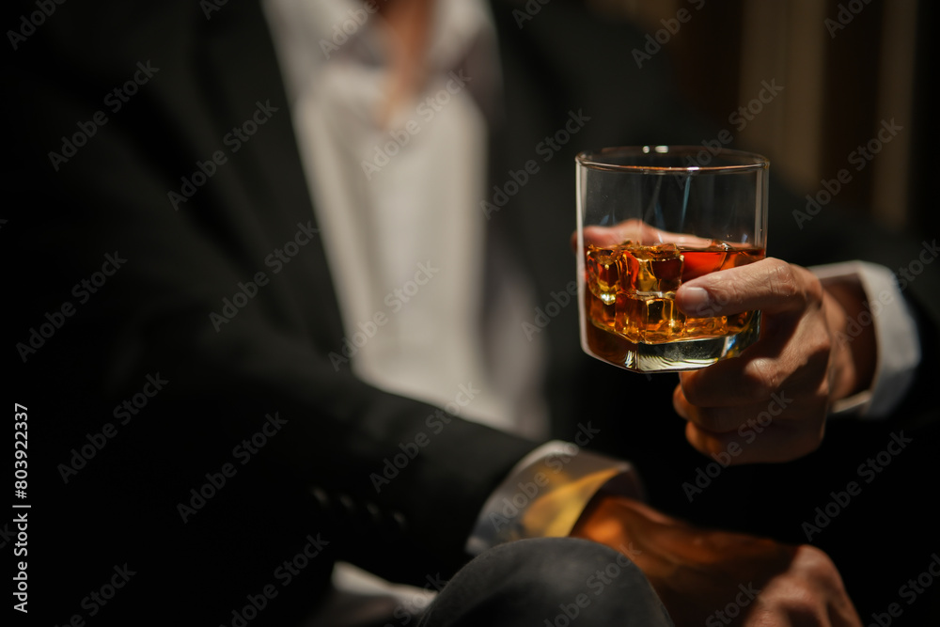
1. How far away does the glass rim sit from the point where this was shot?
533 mm
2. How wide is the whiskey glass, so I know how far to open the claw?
79 mm
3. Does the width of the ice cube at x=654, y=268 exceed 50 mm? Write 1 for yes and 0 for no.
0
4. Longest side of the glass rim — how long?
88 mm
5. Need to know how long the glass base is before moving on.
72 mm
